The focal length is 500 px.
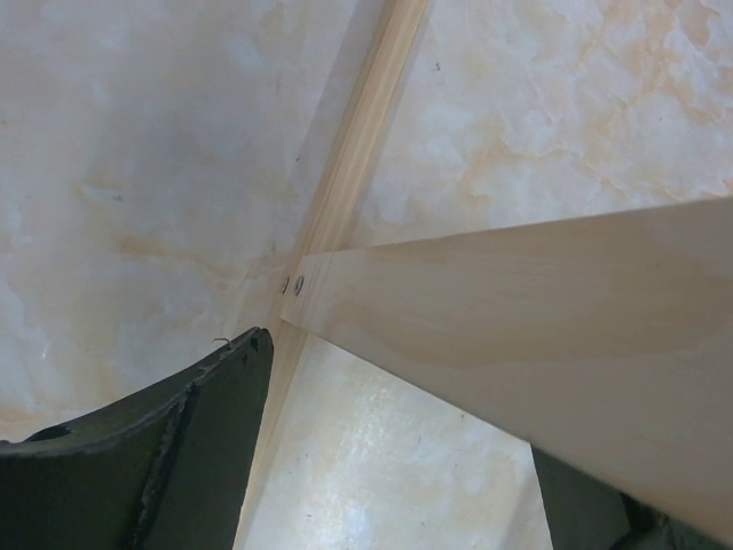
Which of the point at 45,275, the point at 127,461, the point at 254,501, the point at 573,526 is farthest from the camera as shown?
the point at 254,501

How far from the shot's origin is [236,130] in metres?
0.196

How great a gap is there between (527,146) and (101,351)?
204 millimetres

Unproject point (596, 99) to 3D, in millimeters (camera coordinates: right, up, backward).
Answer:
(119, 91, -250)

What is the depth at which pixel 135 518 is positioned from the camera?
0.073m

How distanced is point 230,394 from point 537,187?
0.184 m

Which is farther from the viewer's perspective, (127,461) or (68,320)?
(68,320)

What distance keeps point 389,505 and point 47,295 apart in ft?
0.523

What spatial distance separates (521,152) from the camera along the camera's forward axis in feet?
0.775

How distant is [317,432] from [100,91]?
0.154 meters

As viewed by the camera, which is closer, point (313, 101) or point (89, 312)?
point (89, 312)

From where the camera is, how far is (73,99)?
179 mm

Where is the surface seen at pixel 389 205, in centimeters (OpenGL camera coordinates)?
(1.0, 3.0, -21.5)

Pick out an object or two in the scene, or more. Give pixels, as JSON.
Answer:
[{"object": "wooden board", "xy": [585, 332]}]

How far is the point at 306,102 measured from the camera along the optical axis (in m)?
0.204

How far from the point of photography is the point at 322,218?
8.11 inches

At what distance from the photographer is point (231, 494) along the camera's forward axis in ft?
0.377

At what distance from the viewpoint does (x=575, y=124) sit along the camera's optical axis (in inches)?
9.68
